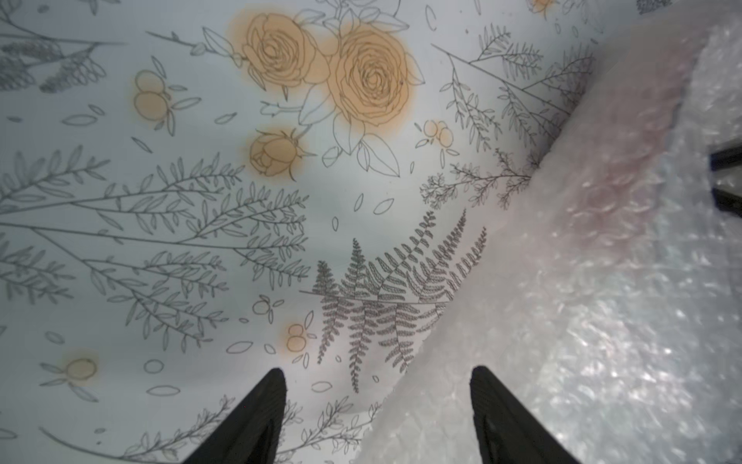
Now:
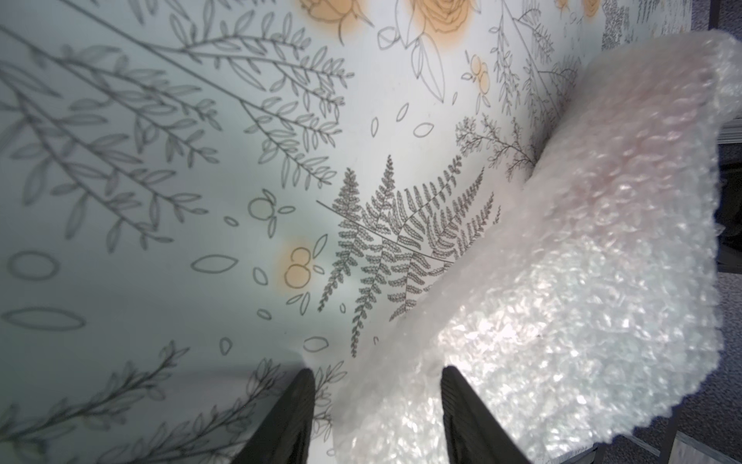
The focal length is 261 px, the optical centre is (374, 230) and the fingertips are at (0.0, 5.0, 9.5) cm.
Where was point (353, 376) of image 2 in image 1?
[359, 406]
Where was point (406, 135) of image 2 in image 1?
[366, 218]
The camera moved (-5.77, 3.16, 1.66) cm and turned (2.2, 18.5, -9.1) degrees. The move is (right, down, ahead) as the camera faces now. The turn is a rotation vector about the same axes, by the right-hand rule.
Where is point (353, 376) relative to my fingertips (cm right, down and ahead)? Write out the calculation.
In image 1: (359, 406)
Lens distortion: small
Corrected for the turn = (359, 406) rotated by (-2.2, -18.5, 9.1) degrees = (235, 427)
Disparity in x = 235 - 353 = -118 px
Pixels from centre = 235 - 374 = -139 px
Depth = (focal length · move right - pixels from centre · move ahead) / disparity = (261 · (-5.77) - (-139) · 1.66) / (-118) = (-1505.97 - (-230.74)) / (-118) = -1275.23 / (-118) = 10.8 cm
Right of the camera ≈ -0.9 cm
Down from the camera ≈ 5.6 cm
Offset = (right, down, depth) - fingertips = (-0.9, 5.6, 10.8) - (0.0, 5.0, 9.5) = (-0.9, 0.6, 1.3) cm
Between the fingers? maybe
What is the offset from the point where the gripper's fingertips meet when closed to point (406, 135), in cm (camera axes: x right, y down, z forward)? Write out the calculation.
In image 1: (366, 218)
Lens distortion: small
Corrected for the turn = (366, 218) rotated by (-2.2, -18.5, 9.1) degrees = (279, 219)
Disparity in x = 279 - 406 = -127 px
Pixels from centre = 279 - 374 = -95 px
Depth = (focal length · move right - pixels from centre · move ahead) / disparity = (261 · (-5.77) - (-95) · 1.66) / (-127) = (-1505.97 - (-157.7)) / (-127) = -1348.27 / (-127) = 10.6 cm
Right of the camera ≈ 1.3 cm
Down from the camera ≈ -3.6 cm
Offset = (right, down, depth) - fingertips = (1.3, -3.6, 10.6) - (0.0, 5.0, 9.5) = (1.3, -8.6, 1.1) cm
Between the fingers? no
